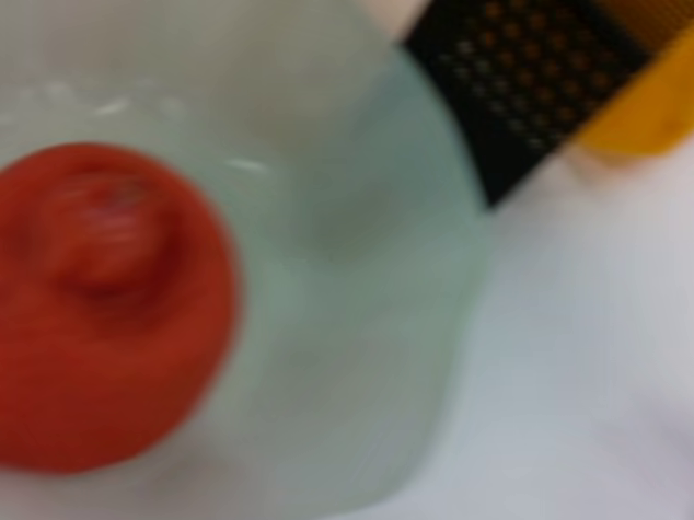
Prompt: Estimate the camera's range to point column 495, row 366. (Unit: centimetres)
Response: About 26.9 cm from the camera.

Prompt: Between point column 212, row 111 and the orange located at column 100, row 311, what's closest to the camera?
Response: The orange located at column 100, row 311 sits closer.

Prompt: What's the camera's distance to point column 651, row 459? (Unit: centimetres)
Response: That's 27.6 cm.

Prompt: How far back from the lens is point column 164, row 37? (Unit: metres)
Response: It's 0.253 m away.

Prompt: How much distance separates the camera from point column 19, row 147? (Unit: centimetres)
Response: It's roughly 23.3 cm from the lens.

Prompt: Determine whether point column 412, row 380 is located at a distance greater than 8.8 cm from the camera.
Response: Yep.

